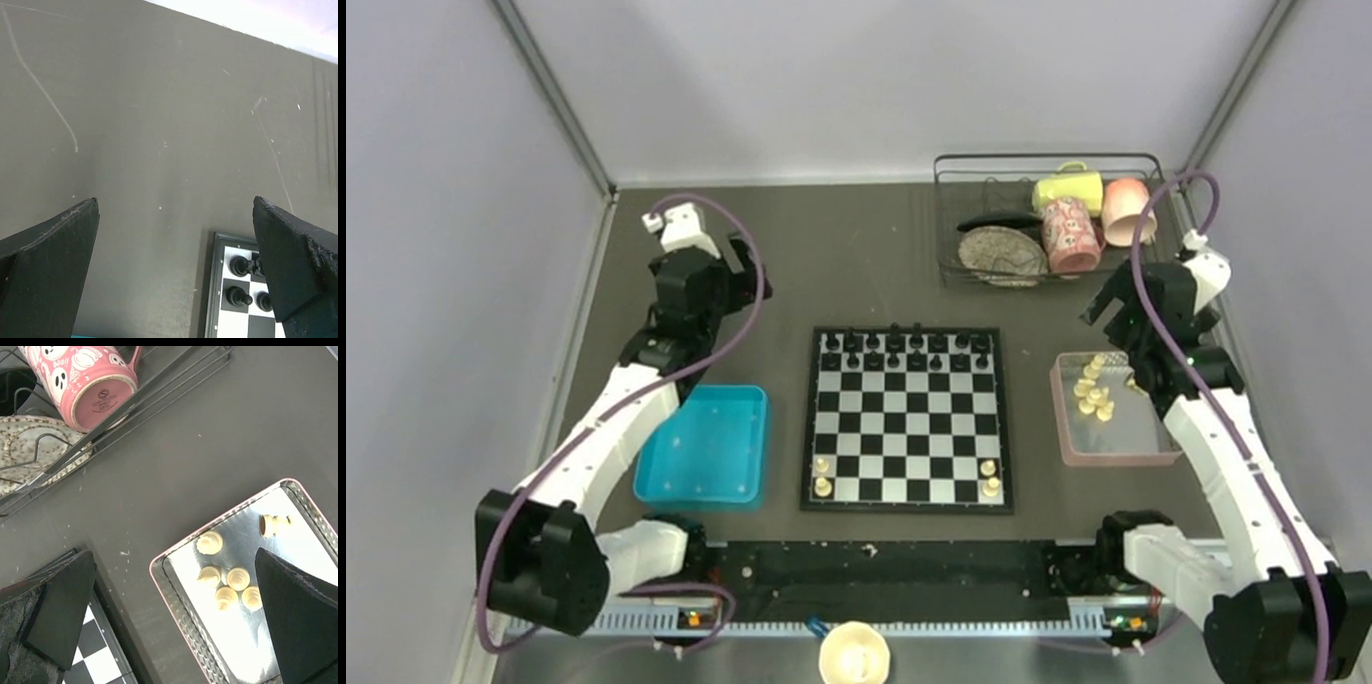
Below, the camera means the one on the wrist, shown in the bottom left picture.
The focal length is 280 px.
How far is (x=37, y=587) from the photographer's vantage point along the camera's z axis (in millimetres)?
92

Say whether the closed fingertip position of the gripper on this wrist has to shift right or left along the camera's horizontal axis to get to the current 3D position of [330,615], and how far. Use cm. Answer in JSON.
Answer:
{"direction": "right", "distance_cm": 4.1}

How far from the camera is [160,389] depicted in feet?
1.109

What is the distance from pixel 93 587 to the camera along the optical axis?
351mm

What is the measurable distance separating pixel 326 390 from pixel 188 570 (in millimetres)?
253

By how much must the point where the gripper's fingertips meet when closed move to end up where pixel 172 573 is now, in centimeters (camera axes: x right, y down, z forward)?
(0.0, 4.6, 17.3)

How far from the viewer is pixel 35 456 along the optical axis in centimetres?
31.1

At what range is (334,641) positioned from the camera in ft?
0.236

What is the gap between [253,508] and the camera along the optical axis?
0.303m

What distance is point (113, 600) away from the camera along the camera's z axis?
343 millimetres

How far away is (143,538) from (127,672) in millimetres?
152

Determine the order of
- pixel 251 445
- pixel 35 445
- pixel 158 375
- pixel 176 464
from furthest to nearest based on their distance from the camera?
pixel 176 464 > pixel 251 445 > pixel 35 445 > pixel 158 375

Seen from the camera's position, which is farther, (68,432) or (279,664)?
(68,432)

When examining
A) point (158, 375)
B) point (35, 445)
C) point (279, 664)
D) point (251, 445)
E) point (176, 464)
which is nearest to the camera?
point (279, 664)

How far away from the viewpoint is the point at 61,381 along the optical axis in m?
0.257

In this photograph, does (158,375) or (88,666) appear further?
(88,666)

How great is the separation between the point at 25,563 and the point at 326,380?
43.6 cm

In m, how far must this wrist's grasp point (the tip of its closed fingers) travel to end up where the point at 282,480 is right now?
0.167

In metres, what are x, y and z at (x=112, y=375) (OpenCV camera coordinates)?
(-0.053, -0.130, 0.259)

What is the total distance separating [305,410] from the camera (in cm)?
29.8

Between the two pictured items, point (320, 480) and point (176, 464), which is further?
point (176, 464)

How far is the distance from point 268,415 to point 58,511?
29.1 centimetres

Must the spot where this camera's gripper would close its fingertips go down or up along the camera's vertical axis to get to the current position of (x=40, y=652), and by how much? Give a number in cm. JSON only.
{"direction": "down", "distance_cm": 2.4}

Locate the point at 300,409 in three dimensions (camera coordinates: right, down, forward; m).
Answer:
(0.147, -0.118, 0.300)

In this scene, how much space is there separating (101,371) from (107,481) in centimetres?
13.8

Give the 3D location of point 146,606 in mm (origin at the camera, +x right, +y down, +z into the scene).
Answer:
(-26, 109, 331)

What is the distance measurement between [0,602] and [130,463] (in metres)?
0.287
